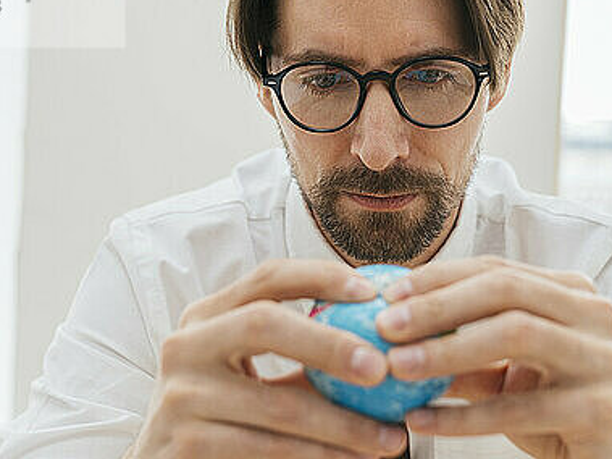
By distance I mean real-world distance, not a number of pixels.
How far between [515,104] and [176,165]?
0.84 metres

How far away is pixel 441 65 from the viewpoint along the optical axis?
152 centimetres

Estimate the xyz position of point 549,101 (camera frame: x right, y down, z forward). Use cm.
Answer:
(60, -32, 271)

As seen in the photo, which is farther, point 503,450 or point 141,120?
point 141,120

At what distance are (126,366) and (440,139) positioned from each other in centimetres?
55

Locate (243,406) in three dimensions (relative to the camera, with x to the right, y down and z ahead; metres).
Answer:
(-0.06, 0.16, 0.99)

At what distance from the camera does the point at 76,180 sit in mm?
2545

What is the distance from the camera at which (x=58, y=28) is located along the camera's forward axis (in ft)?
8.18

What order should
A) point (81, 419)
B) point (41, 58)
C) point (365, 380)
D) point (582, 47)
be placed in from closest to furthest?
point (365, 380), point (81, 419), point (41, 58), point (582, 47)

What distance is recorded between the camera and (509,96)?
2.69 meters

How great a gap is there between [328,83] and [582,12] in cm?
185

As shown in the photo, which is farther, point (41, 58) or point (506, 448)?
point (41, 58)

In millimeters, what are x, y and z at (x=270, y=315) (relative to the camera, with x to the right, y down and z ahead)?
(-31, 75, 964)

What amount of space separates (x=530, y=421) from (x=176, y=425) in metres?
0.33

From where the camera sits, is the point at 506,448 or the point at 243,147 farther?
the point at 243,147

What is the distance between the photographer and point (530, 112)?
2.70 meters

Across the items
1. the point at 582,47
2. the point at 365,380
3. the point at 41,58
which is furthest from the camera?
the point at 582,47

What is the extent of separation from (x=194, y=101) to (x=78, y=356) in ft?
3.66

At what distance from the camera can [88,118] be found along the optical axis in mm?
2530

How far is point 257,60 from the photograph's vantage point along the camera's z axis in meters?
1.75

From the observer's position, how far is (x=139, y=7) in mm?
2531

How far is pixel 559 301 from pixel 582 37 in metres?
2.33

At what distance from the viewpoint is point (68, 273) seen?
101 inches
